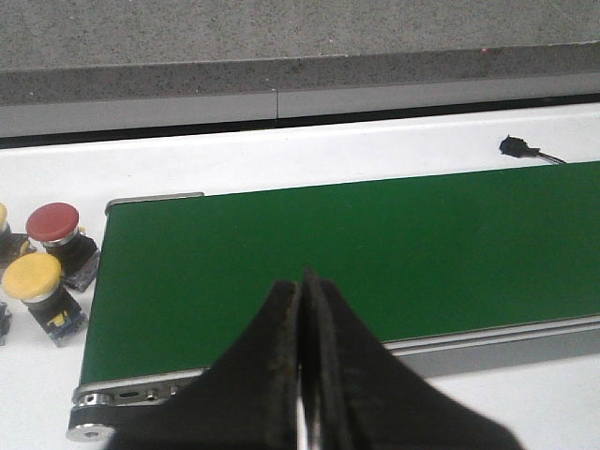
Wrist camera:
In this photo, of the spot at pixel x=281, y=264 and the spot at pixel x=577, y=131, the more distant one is the spot at pixel x=577, y=131.
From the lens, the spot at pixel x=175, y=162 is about 52 centimetres away.
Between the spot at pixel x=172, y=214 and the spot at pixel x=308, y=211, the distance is 11 centimetres.
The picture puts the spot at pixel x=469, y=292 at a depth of 33 centimetres.
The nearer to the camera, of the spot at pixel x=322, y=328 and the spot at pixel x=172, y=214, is the spot at pixel x=322, y=328.
